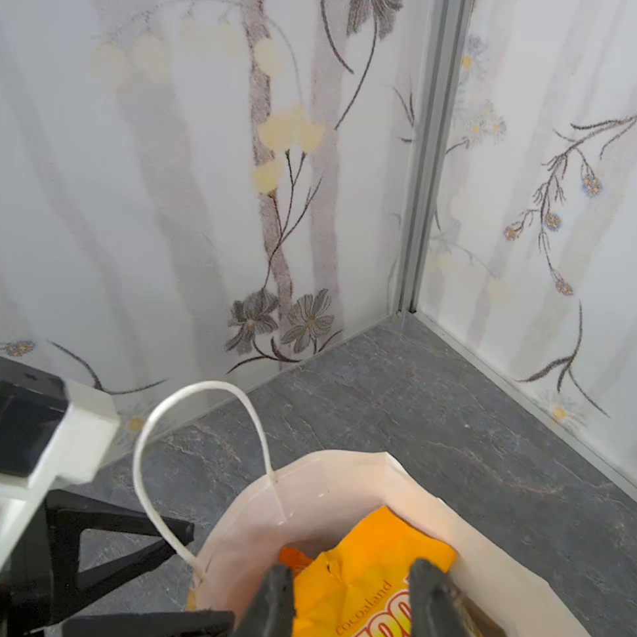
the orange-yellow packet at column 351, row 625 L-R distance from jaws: 0.004 metres right
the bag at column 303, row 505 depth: 0.314 metres
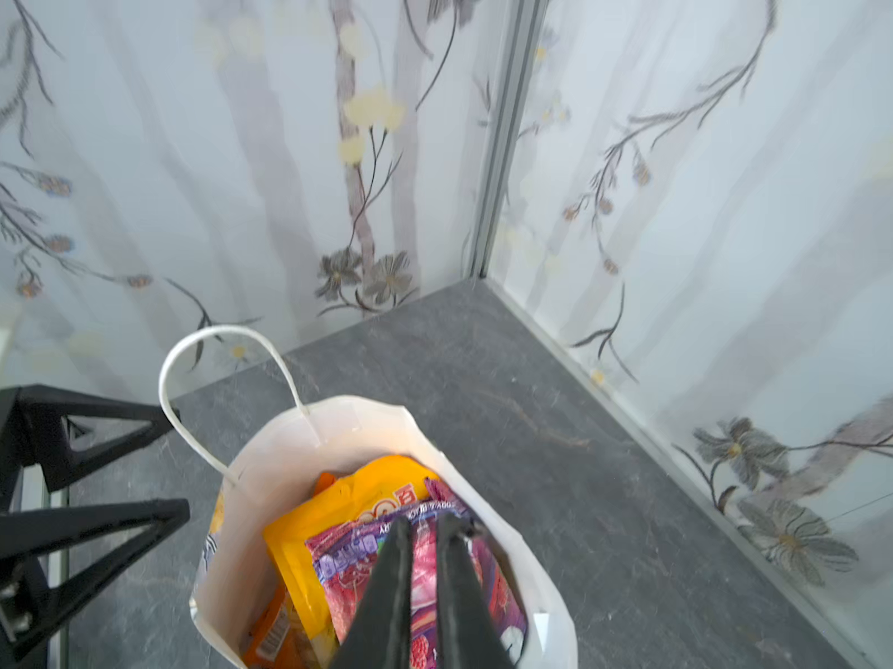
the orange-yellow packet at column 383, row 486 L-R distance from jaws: 0.028 metres left
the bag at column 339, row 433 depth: 0.319 metres
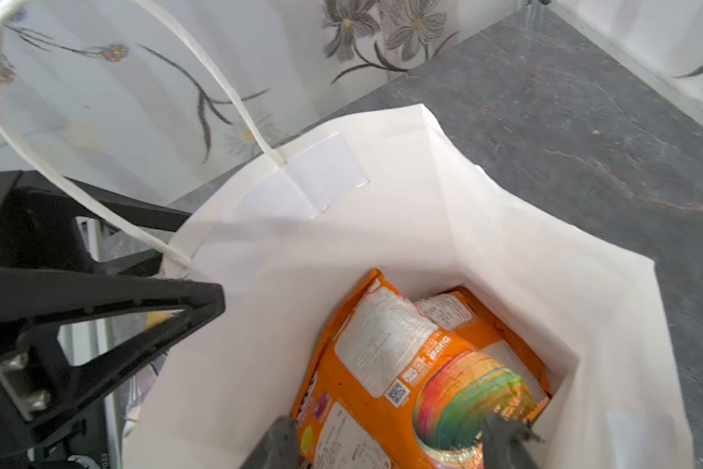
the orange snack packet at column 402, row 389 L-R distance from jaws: 0.013 metres right
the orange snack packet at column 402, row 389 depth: 0.235 metres
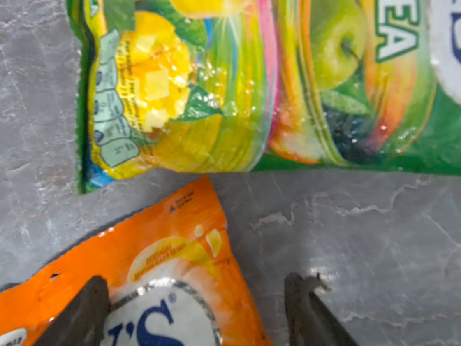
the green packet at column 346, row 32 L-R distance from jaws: 0.040 metres right
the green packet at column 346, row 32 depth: 0.072 metres
